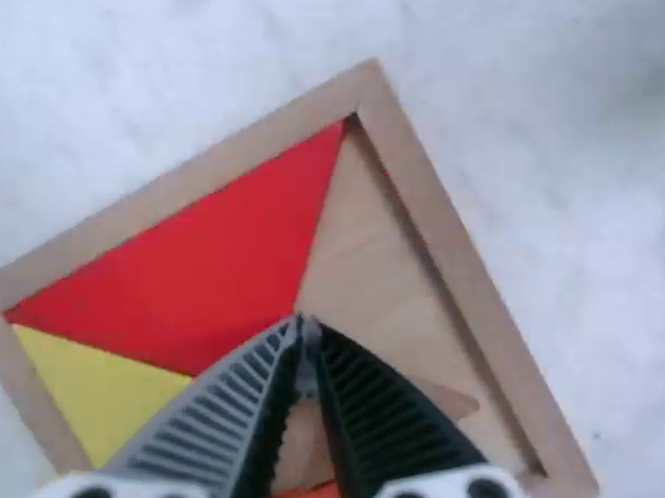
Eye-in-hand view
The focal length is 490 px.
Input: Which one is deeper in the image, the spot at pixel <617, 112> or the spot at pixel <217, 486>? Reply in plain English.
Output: Comparing the spot at pixel <217, 486> with the spot at pixel <617, 112>, the object at greater depth is the spot at pixel <617, 112>.
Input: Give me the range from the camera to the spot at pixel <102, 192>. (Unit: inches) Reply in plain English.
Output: The spot at pixel <102, 192> sits 4.8 in from the camera.
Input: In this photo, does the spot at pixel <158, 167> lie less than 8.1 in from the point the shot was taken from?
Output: yes
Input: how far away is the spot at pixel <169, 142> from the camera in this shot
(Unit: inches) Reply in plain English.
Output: The z-distance from the camera to the spot at pixel <169, 142> is 4.7 in.
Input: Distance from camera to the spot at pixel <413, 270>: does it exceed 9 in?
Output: no
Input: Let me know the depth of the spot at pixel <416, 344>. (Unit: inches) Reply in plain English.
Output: The estimated depth of the spot at pixel <416, 344> from the camera is 4.8 in.
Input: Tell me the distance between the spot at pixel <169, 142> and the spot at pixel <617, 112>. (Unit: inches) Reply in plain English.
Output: Straight-line distance, the spot at pixel <169, 142> to the spot at pixel <617, 112>: 4.2 in.
